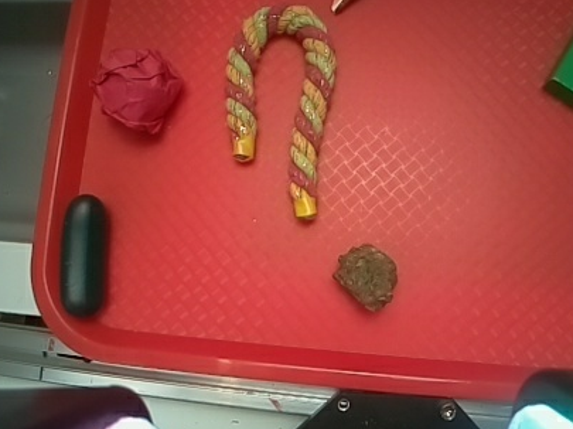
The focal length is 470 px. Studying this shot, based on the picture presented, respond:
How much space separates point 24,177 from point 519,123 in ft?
1.190

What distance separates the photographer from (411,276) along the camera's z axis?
0.905ft

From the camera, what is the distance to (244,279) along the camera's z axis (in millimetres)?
286

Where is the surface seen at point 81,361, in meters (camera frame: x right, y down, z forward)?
(-0.130, 0.092, 0.293)

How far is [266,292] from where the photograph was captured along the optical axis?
0.284 meters

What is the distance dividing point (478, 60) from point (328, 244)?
151mm

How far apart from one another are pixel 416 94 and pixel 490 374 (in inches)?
6.93

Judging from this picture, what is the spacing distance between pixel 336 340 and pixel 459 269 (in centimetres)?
8.6

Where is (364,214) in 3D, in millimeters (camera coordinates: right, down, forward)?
(47, 0, 284)

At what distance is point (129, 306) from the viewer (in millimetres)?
292

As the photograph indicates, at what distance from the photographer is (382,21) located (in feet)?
0.992

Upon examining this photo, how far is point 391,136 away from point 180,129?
0.438 feet

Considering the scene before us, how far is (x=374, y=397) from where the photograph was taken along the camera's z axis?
25.6 centimetres

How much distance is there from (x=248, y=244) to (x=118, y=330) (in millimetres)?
97

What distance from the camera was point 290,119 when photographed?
0.298m

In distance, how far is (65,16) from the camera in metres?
0.348

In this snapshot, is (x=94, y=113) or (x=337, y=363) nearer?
(x=337, y=363)

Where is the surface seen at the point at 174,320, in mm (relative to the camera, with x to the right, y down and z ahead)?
(-69, 65, 287)

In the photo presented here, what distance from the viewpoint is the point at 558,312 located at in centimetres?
26.3
